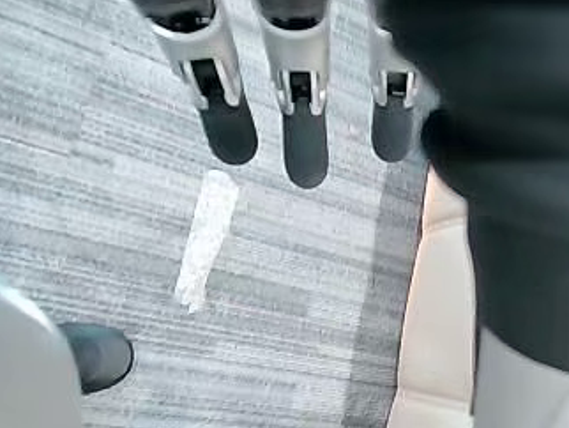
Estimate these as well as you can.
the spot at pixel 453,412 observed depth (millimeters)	484
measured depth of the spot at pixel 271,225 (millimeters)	666
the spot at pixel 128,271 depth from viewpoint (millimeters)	610
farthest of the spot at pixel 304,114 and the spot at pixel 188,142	spot at pixel 188,142
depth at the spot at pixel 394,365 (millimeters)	668
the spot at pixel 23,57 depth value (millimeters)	634
